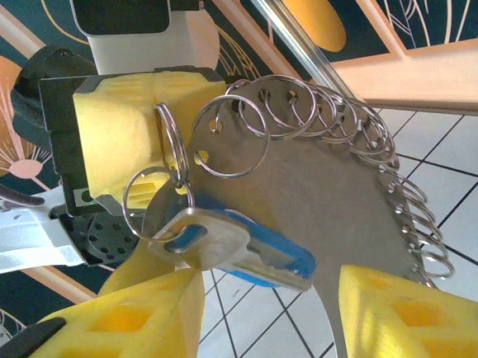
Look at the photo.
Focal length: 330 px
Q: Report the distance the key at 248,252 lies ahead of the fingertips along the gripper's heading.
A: 9 mm.
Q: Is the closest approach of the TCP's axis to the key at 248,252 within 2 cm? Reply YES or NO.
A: YES.
